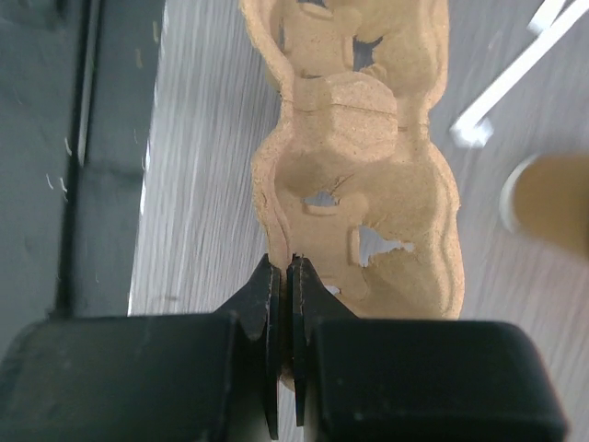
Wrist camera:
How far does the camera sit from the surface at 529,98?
about 27 cm
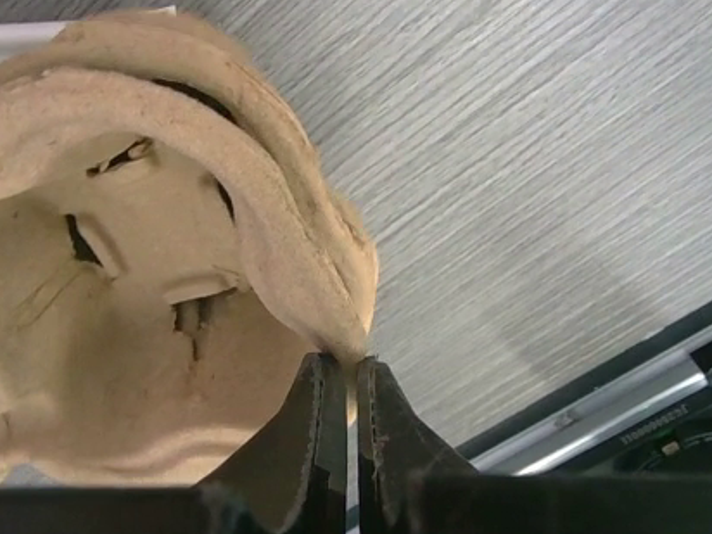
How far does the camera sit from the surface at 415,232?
about 23 cm
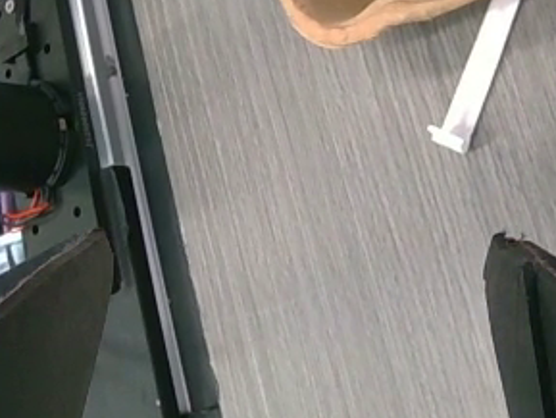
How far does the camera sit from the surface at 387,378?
about 33 cm
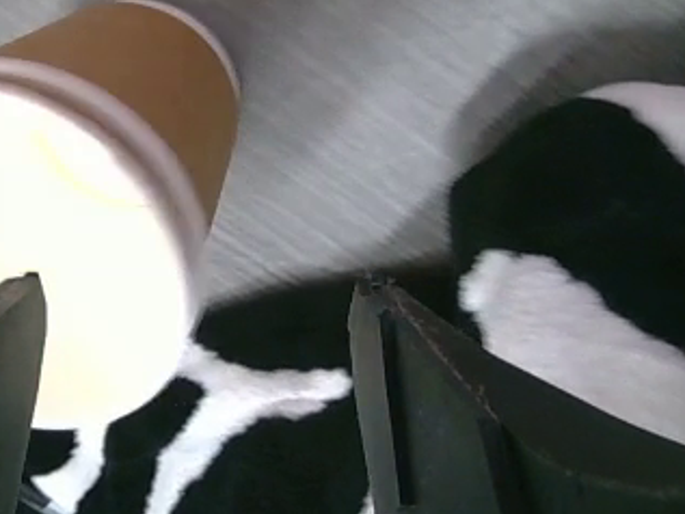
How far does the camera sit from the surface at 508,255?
about 21 cm
